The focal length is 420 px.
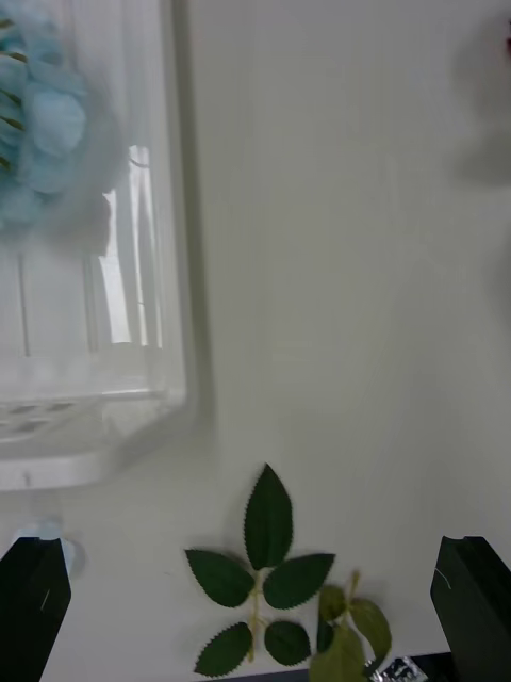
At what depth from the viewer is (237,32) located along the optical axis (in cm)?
30.6

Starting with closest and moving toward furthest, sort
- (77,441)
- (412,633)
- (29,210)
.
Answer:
(77,441)
(29,210)
(412,633)

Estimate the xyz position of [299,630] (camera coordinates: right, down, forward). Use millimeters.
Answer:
(35, 220, 315)

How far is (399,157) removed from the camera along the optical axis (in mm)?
310

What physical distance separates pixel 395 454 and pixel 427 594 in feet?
0.377

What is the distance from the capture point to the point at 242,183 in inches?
12.21

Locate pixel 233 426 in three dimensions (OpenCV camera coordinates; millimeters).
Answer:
(-15, 65, 317)

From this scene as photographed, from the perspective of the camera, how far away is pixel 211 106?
30.8 cm

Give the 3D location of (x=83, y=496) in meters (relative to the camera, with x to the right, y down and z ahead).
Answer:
(-0.130, 0.119, 0.319)

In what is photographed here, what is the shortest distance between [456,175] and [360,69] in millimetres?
106

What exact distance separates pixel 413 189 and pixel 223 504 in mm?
279

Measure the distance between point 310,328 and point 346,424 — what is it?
0.078 metres

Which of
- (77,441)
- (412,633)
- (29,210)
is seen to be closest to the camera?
(77,441)

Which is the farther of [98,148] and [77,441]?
[98,148]

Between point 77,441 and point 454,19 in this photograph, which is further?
point 454,19

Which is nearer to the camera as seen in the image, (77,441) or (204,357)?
(77,441)

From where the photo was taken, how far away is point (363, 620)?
1.040 feet

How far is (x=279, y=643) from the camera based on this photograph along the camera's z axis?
0.311 meters

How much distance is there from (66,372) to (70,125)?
0.170 meters

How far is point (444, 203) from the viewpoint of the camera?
12.25 inches

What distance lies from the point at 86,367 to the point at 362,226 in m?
0.229

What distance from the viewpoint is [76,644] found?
12.77 inches

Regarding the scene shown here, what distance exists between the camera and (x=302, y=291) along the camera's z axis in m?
0.313
